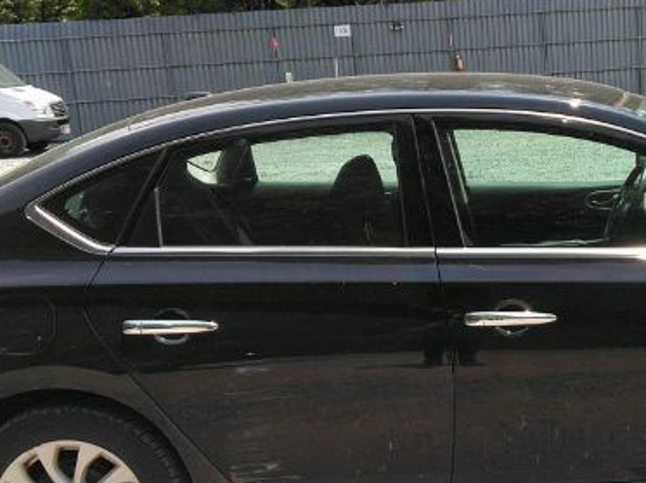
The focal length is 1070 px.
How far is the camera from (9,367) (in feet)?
11.4

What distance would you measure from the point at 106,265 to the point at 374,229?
85 cm

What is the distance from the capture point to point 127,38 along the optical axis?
24559 mm

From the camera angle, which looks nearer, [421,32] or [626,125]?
[626,125]

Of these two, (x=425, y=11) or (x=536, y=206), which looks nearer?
(x=536, y=206)

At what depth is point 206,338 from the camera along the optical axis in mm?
3432

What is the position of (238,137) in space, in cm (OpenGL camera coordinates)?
(-27, 34, -364)

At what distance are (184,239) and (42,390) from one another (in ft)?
2.11

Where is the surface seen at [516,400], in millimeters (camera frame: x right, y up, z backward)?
(612, -505, -3344)

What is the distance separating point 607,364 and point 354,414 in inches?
32.2

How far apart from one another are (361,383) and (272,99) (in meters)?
1.04

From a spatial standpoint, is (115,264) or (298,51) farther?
(298,51)

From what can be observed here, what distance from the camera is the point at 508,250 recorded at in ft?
11.3

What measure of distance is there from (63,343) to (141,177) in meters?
0.59

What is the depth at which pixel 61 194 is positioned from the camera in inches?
144

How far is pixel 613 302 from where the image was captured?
3.31m

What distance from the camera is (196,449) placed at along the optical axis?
349cm

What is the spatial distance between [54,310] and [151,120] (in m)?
0.77

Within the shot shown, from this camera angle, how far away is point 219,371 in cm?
343

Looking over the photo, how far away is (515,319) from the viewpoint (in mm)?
3318

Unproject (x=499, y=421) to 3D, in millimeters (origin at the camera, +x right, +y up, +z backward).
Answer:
(560, -573, -3364)
